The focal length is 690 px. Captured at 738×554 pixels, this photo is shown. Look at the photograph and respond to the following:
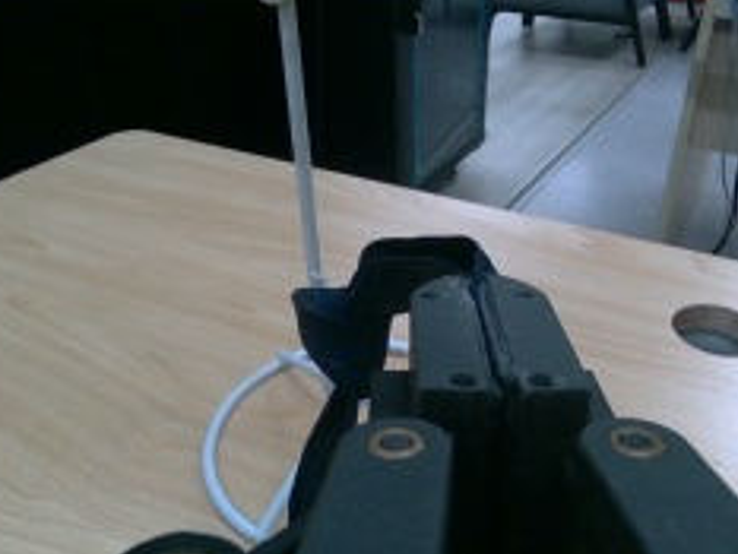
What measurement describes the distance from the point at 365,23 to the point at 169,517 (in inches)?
50.32

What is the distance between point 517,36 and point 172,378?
11.133 ft

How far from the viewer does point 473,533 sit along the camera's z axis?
3.32 inches

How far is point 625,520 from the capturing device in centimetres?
5.9

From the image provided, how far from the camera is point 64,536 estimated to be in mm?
282

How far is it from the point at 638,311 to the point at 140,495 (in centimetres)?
27.9

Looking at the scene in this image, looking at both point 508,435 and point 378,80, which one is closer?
point 508,435

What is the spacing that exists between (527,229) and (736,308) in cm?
14.7

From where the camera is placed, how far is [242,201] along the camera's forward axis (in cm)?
53.4

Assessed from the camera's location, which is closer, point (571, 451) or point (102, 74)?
point (571, 451)

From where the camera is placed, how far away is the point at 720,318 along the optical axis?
0.38 m

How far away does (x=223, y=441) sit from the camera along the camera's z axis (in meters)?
0.32

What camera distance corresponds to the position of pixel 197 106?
1.63 m

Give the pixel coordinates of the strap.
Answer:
(391, 270)

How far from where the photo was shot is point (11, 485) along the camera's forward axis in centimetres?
30.6

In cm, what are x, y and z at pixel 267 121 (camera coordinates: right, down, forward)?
(-22.2, -34.5, 156.9)

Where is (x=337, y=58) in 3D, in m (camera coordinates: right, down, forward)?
(-0.061, -0.448, 1.438)

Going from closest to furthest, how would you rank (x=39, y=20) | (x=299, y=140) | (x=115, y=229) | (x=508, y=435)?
1. (x=508, y=435)
2. (x=299, y=140)
3. (x=115, y=229)
4. (x=39, y=20)
